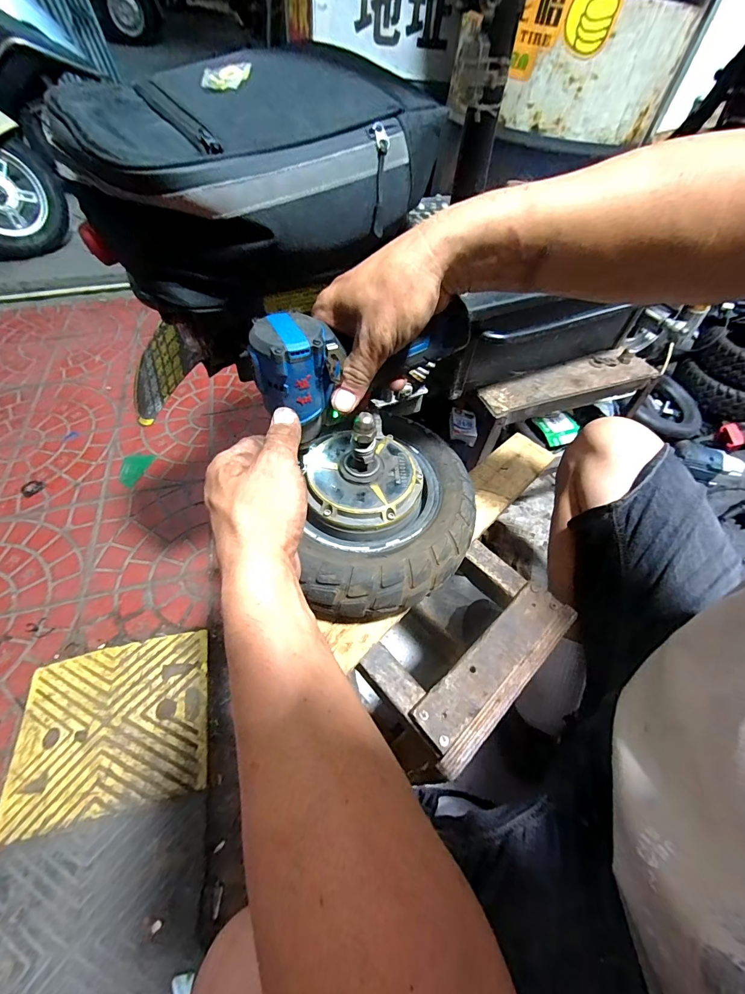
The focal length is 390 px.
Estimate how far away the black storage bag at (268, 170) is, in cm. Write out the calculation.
Opposite edges: (65, 180), (446, 112)
Physical size: about 32.9 cm
Apparent size = sqrt((446 - 65)^2 + (180 - 112)^2) = 387 px
Depth = focal length * physical size / apparent size = 390 * 32.9 / 387 = 33.2 cm
